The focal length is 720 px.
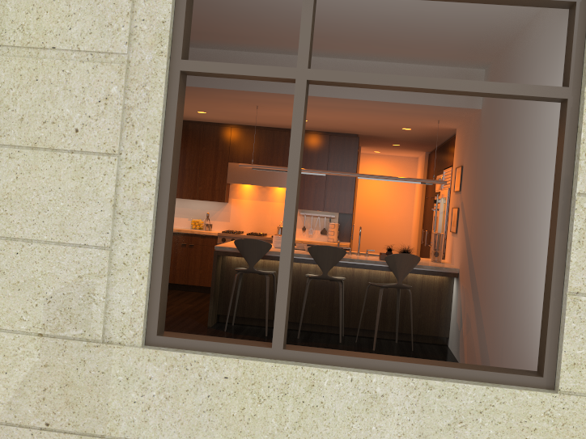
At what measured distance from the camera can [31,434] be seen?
4.20 m

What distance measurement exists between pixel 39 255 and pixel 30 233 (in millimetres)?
137

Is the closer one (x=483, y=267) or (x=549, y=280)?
(x=549, y=280)

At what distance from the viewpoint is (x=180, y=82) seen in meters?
4.18

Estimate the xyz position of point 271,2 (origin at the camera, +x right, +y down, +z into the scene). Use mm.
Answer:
(-165, -1667, 5480)

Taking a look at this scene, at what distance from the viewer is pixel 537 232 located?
15.1 ft

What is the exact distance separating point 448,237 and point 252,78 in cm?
530

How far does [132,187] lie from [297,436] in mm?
1683

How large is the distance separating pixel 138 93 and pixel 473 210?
413 centimetres

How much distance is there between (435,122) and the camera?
8.63 metres

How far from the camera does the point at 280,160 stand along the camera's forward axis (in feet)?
36.0

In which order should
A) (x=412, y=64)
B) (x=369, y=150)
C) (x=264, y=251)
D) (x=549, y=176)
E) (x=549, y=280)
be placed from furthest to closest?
(x=369, y=150)
(x=264, y=251)
(x=412, y=64)
(x=549, y=176)
(x=549, y=280)

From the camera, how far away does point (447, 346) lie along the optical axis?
8.16 m

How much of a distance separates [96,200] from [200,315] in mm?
4831

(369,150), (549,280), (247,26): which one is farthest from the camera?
(369,150)

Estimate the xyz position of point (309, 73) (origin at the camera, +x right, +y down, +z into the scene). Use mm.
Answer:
(94, -831, 4051)

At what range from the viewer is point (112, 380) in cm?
413

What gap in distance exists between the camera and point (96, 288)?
4.14 m

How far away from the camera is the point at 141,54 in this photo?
411 centimetres

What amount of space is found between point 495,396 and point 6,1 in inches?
141

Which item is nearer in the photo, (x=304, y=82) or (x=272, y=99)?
(x=304, y=82)

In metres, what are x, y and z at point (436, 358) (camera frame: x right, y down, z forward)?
(1.48, 1.44, 7.42)

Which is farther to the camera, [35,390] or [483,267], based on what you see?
[483,267]
